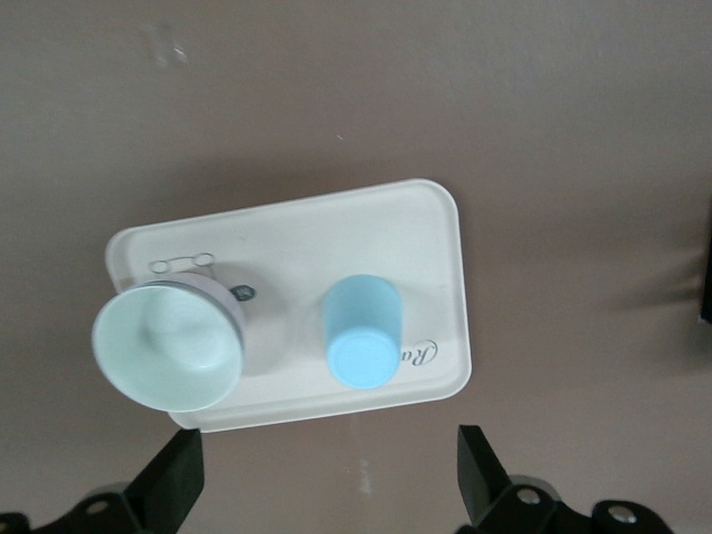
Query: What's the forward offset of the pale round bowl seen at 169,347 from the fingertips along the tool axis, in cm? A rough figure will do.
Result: Approximately 23 centimeters.
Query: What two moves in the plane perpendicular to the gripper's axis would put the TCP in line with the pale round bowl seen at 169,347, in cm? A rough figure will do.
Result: 17 centimeters left, then 3 centimeters down.
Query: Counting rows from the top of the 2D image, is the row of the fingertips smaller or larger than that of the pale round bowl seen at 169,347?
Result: Larger.
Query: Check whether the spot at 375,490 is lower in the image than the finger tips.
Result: Yes.
